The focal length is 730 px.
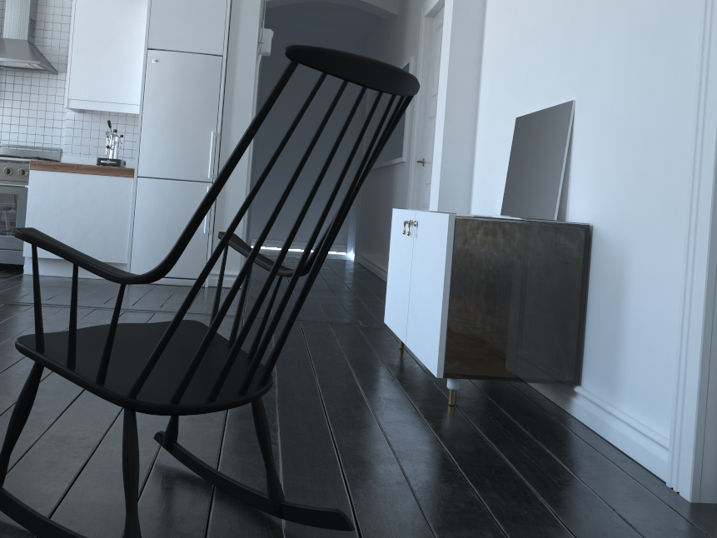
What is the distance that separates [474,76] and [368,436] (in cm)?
269

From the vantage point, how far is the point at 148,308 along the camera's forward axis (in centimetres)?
448

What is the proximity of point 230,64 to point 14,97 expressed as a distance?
2056 millimetres

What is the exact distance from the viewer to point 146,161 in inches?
218

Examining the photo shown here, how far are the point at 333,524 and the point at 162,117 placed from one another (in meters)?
4.50

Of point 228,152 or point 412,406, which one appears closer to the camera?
point 412,406

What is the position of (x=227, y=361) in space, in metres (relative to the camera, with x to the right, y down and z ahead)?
(-0.26, 0.18, 1.48)

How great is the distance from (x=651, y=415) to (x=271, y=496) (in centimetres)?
128

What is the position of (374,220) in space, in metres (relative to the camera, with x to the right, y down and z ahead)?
(0.18, -0.55, 8.25)

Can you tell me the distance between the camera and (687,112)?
7.26ft

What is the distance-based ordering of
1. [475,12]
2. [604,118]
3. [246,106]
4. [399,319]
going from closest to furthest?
[604,118], [399,319], [475,12], [246,106]

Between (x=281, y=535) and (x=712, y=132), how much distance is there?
5.07 ft

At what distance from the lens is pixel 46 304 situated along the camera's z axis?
4.33m

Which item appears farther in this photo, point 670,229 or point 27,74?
point 27,74

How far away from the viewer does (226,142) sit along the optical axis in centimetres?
569

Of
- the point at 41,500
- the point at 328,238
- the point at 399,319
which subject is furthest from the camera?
the point at 399,319

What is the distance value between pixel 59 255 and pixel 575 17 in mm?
2423

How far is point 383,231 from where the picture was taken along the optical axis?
758 centimetres

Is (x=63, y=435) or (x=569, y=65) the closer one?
(x=63, y=435)

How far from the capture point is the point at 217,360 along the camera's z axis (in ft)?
5.76

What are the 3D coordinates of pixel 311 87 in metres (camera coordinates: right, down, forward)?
(-0.69, -2.63, 10.44)

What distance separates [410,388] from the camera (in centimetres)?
310

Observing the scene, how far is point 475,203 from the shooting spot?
437 centimetres
